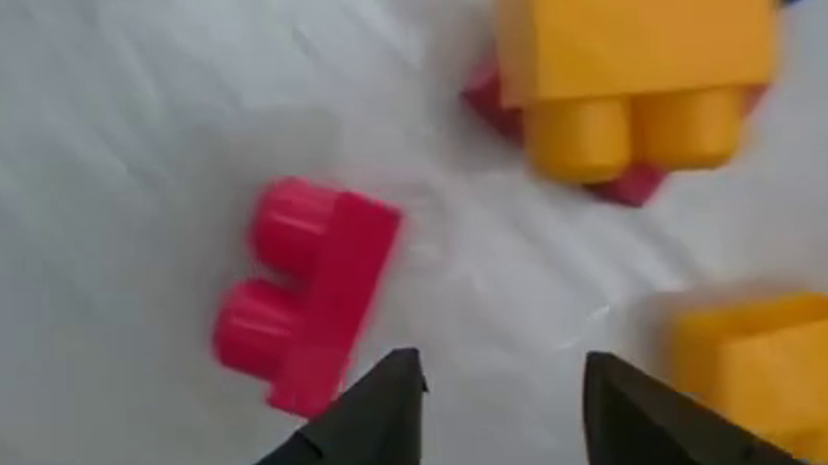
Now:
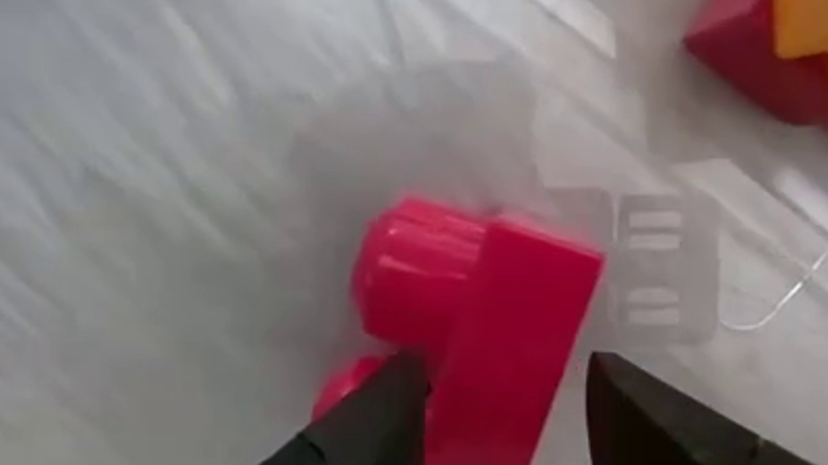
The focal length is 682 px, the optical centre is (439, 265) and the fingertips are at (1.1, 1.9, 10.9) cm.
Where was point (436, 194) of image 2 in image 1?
[304, 175]
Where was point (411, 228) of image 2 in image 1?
[289, 193]
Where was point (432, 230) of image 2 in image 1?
[304, 197]
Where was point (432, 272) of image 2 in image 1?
[302, 223]
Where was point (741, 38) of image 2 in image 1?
[488, 96]
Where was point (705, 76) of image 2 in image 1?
[474, 115]
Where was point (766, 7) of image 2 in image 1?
[496, 81]
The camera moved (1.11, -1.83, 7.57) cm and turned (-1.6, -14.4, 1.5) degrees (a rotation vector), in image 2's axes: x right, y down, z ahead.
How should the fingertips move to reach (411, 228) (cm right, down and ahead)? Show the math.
Match in image 1: (289, 193)
Lens distortion: small
Without the rotation = (289, 193) rotated by (1.6, 14.4, -1.5) degrees = (461, 177)
Parallax in y = 177 - 228 = -51 px
Pixels from centre = 177 - 265 = -88 px
Depth = (focal length × move down - pixels from centre × move ahead) / parallax = (682 × (-1.83) - (-88) × 7.57) / (-51) = (-1248.06 - (-666.16)) / (-51) = -581.9 / (-51) = 11.4 cm
Right of the camera = (x - centre x) × depth / focal length = (411 - 439) × 11.4 / 682 = -0.5 cm
Down from the camera = (y - centre y) × depth / focal length = (228 - 265) × 11.4 / 682 = -0.6 cm
From the fingertips = (right, down, depth) - fingertips = (-0.5, -0.6, 11.4) - (1.1, 1.9, 10.9) = (-1.6, -2.5, 0.5) cm
Between the fingers? no
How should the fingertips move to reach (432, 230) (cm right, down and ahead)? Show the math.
Match in image 1: (304, 197)
Lens distortion: small
Without the rotation = (304, 197) rotated by (1.6, 14.4, -1.5) degrees = (475, 180)
Parallax in y = 180 - 230 = -50 px
Pixels from centre = 180 - 265 = -85 px
Depth = (focal length × move down - pixels from centre × move ahead) / parallax = (682 × (-1.83) - (-85) × 7.57) / (-50) = (-1248.06 - (-643.45)) / (-50) = -604.61 / (-50) = 12.1 cm
Right of the camera = (x - centre x) × depth / focal length = (432 - 439) × 12.1 / 682 = -0.1 cm
Down from the camera = (y - centre y) × depth / focal length = (230 - 265) × 12.1 / 682 = -0.6 cm
From the fingertips = (right, down, depth) - fingertips = (-0.1, -0.6, 12.1) - (1.1, 1.9, 10.9) = (-1.2, -2.5, 1.2) cm
Between the fingers? no
